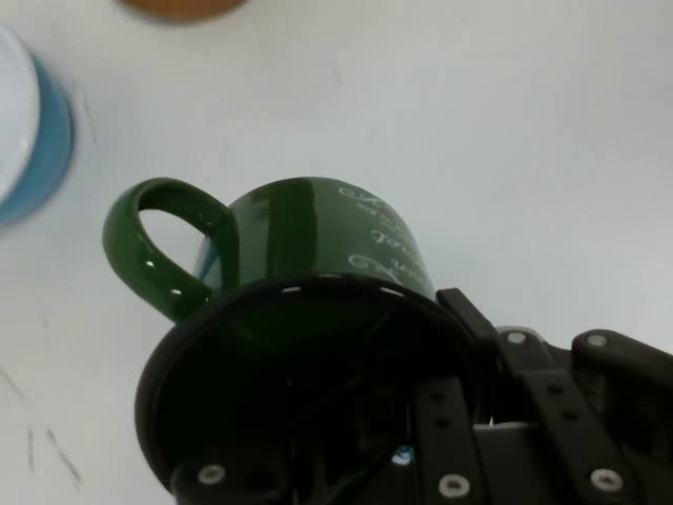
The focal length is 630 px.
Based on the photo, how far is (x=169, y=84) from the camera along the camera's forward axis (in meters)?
0.42

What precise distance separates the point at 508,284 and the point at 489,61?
0.428 feet

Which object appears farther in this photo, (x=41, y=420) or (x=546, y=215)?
(x=41, y=420)

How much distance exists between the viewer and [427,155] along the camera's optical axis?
0.38 metres

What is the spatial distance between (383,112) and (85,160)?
7.93 inches

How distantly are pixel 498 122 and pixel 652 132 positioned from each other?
0.266 ft

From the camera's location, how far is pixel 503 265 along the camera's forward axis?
364mm

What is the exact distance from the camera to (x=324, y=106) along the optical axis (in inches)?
15.47

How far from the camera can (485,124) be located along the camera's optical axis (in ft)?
1.22

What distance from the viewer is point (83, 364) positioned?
410 mm

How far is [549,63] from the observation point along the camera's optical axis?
0.36 metres

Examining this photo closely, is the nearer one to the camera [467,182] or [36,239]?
[467,182]

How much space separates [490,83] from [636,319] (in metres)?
0.15

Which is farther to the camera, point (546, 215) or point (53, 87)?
point (53, 87)

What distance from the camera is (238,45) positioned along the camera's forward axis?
0.41m

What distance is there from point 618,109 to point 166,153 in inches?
10.75

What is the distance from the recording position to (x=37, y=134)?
0.38 metres

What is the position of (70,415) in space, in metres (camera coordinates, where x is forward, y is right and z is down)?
(0.408, -0.169, 0.104)

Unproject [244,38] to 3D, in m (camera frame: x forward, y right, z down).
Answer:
(0.414, -0.060, -0.138)

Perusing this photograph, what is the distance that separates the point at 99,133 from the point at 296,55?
0.466 ft

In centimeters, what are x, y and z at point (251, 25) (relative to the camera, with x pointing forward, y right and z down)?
(41.4, -5.5, -14.6)
